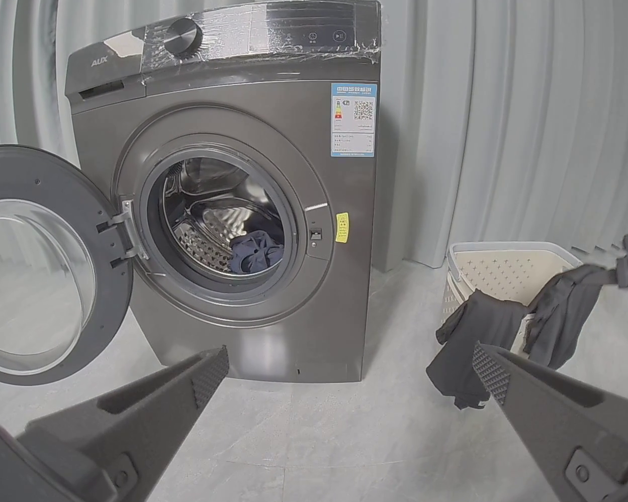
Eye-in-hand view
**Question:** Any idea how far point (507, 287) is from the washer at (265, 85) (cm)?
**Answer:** 82.2

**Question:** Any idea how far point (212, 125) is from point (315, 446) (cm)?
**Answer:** 69.9

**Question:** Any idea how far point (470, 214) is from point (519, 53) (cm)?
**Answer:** 71.9

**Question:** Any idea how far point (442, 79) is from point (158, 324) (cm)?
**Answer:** 119.1

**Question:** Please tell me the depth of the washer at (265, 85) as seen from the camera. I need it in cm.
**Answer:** 33.0

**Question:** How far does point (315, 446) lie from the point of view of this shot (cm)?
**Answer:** 54.6

